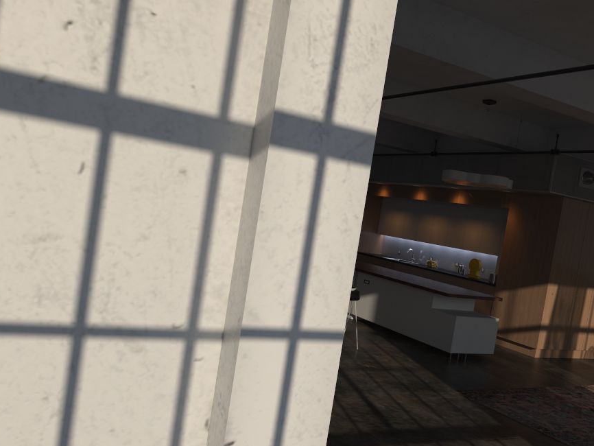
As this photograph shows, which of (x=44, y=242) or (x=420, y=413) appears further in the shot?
(x=420, y=413)

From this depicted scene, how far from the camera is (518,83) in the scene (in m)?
6.47

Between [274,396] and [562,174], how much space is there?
8875 mm

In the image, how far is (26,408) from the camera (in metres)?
1.78

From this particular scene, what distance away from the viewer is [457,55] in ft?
19.8

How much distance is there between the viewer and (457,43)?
19.7 feet

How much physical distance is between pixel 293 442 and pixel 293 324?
0.42 m

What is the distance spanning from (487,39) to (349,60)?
469cm

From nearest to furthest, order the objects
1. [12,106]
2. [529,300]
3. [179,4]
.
[12,106] → [179,4] → [529,300]

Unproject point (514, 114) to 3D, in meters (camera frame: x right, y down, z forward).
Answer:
(3.68, -1.82, 10.30)

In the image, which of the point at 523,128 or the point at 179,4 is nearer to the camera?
the point at 179,4

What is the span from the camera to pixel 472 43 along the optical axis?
610cm

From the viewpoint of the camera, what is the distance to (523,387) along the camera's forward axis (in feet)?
25.6

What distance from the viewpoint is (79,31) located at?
1762 millimetres

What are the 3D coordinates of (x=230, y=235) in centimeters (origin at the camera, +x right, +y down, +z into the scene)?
(-23, 4, 205)

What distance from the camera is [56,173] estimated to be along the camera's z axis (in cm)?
177

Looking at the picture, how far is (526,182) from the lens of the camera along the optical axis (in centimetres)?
998

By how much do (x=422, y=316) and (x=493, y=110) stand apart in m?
3.68

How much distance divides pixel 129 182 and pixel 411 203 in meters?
12.6

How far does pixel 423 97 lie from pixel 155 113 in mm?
8170

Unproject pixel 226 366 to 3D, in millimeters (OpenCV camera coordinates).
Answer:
(-234, 479, 2011)

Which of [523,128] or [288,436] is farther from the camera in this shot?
[523,128]

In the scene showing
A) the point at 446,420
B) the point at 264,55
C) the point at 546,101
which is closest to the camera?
the point at 264,55
